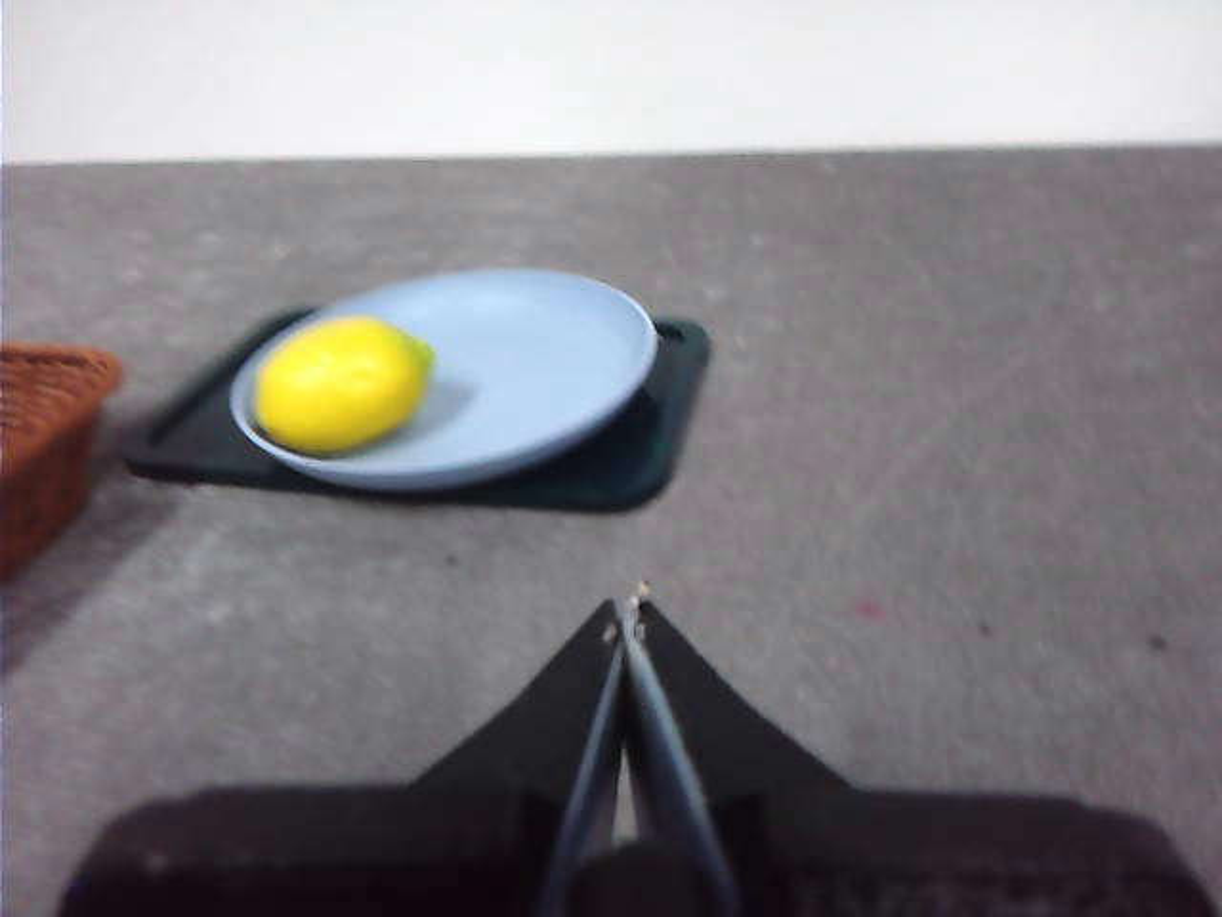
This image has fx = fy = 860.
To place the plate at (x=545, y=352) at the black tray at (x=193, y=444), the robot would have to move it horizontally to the left in the image.
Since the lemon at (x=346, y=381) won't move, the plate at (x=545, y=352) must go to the left in the image to meet it.
